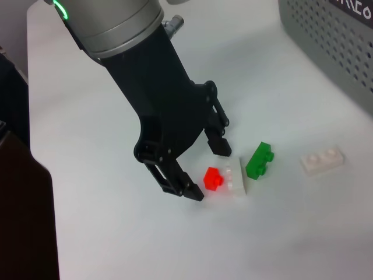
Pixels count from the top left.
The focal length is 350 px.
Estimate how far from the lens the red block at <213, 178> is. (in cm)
31.6 cm.
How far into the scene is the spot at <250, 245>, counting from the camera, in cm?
28.4 cm.
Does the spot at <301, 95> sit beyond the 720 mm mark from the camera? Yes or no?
No.
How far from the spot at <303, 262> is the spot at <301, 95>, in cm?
16.9 cm.
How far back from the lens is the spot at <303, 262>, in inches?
10.4 in.
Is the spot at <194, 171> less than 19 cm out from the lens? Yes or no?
No.
